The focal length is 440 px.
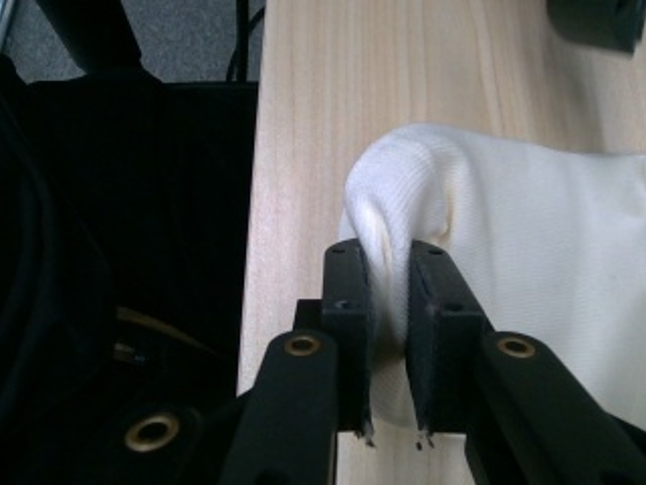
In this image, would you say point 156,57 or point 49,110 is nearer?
point 49,110

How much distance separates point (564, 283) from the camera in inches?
3.89

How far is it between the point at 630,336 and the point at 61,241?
0.769ft

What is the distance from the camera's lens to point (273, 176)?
0.150 meters

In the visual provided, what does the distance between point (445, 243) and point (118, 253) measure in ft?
0.668

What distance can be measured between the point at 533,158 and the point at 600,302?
4.1 cm

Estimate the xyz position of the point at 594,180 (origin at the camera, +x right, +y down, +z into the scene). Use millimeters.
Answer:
(72, -16, 113)

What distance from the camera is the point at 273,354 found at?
65mm

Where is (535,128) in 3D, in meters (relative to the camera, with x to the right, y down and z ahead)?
(0.072, -0.038, 0.145)

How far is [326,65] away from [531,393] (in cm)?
13.8

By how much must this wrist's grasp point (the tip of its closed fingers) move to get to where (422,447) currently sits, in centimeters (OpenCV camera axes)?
(1.4, 4.9, 0.5)

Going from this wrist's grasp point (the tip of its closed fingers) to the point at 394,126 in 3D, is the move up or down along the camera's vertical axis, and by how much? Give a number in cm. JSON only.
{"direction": "up", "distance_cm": 4.7}

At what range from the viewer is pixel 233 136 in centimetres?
27.6

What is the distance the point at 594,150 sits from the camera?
0.460 ft

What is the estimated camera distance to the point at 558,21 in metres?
0.107

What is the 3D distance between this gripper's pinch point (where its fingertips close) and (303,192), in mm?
46

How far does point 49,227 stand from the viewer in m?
0.218

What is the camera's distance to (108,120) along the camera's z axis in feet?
0.859

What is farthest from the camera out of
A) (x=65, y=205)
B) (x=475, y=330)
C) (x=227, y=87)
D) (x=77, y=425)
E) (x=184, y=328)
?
(x=227, y=87)

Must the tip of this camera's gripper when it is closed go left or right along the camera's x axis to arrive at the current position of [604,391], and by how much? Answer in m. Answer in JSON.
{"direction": "right", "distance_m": 0.048}

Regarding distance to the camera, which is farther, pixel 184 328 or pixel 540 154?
pixel 184 328

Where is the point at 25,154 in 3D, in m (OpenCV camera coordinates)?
(-0.154, -0.045, 0.231)

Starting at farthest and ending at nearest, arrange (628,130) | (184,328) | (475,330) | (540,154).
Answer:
(184,328) > (628,130) > (540,154) > (475,330)

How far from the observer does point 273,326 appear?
0.441ft

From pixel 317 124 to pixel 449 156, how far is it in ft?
0.206

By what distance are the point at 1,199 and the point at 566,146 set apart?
0.244 meters

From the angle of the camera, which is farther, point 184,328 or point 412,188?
point 184,328
